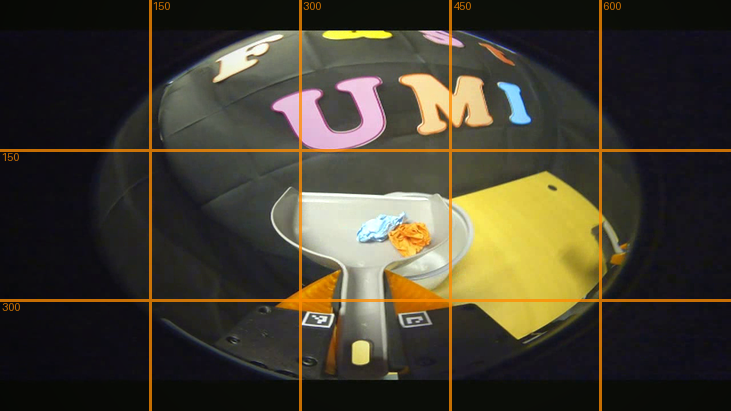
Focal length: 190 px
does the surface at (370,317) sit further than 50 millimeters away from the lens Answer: yes
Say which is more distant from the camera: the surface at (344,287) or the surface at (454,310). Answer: the surface at (344,287)
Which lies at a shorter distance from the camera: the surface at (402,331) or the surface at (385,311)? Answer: the surface at (402,331)
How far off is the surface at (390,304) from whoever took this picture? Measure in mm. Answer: 82 millimeters
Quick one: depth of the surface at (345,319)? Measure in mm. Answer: 85 millimeters
